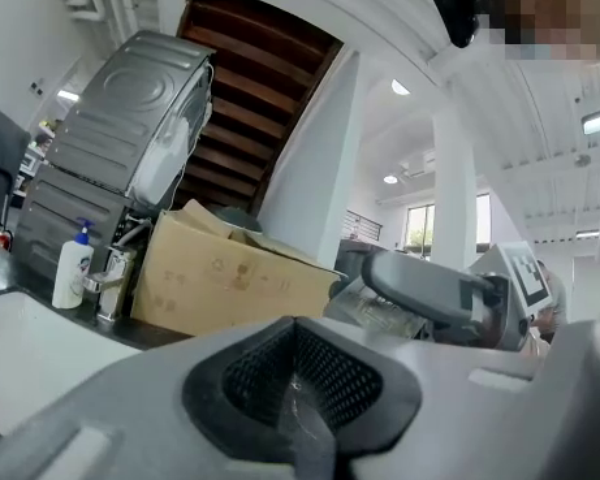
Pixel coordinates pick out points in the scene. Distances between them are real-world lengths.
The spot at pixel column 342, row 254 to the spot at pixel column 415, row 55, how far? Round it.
Around 157 cm

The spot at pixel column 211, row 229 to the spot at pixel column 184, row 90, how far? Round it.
Around 69 cm

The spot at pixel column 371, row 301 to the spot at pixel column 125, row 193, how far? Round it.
Around 89 cm

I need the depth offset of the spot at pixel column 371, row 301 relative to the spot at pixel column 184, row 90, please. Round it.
Around -54 cm

